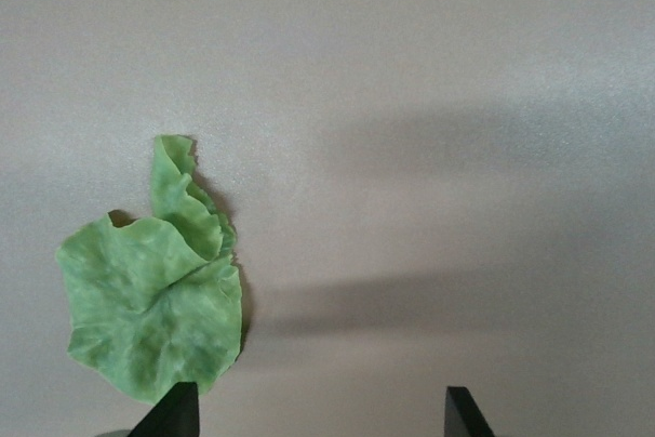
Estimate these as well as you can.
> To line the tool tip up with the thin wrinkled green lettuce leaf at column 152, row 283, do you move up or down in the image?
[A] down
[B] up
B
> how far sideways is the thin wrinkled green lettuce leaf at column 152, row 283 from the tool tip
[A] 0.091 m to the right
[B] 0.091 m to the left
B
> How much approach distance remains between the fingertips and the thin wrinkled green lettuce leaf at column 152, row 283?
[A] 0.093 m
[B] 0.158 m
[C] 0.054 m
C
